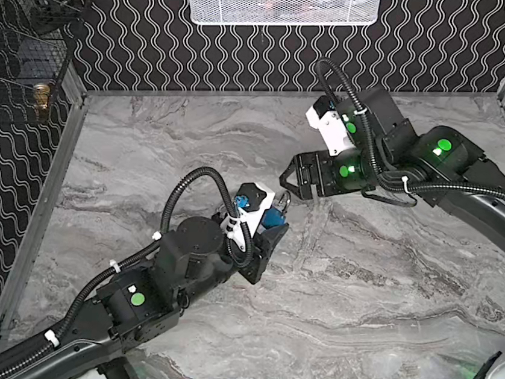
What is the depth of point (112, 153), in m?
1.103
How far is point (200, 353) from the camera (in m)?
0.819
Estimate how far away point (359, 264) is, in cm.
92.4
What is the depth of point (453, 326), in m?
0.851
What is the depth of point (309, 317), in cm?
85.8
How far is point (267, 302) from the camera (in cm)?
87.5
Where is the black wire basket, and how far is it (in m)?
(6, 67), 0.942 m
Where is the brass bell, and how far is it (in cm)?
(40, 90), 82.1 cm
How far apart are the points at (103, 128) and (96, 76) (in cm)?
16.8
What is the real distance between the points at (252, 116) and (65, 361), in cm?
78.1
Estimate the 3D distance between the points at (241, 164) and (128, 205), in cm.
27.2
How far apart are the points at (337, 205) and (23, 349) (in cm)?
68.4
